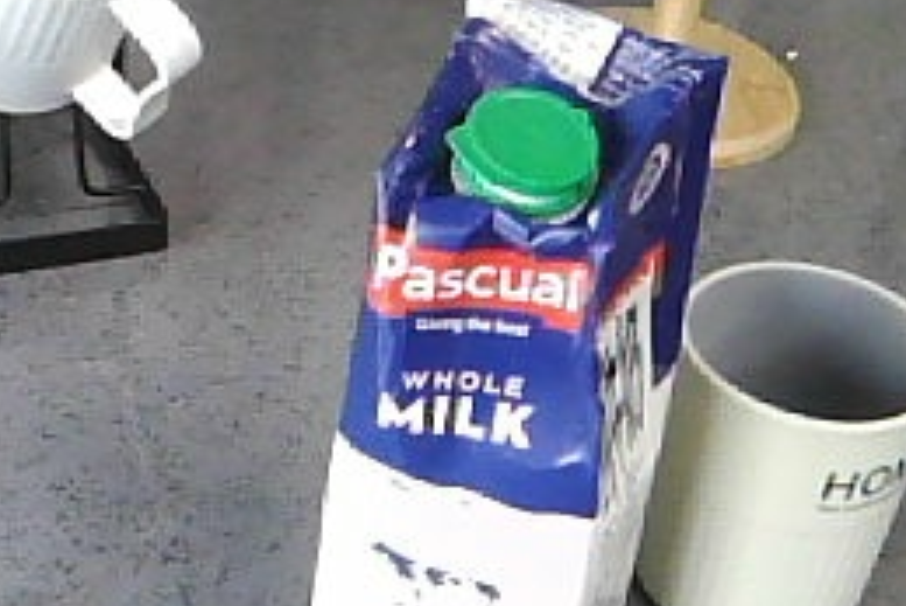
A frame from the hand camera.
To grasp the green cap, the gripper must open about 0.031 metres.
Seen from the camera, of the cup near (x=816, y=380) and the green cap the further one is the cup.
